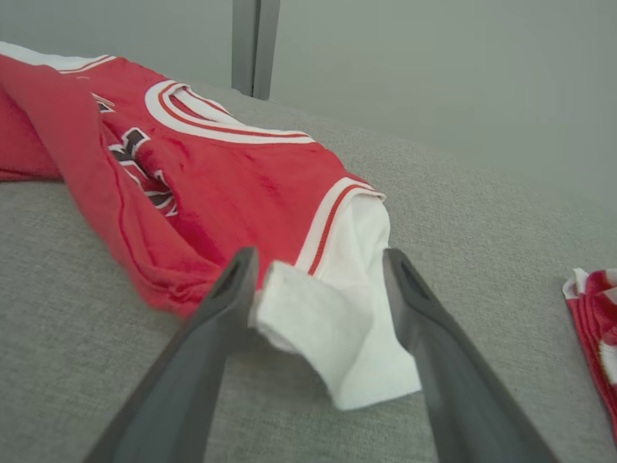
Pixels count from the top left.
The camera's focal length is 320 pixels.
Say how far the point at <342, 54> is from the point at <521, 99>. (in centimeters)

31.9

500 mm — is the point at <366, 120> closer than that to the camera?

Nope.

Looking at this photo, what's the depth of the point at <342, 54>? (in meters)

0.539

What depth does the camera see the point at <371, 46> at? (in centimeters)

52.3

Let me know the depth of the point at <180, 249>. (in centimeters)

12.2

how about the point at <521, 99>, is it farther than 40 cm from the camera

Yep.

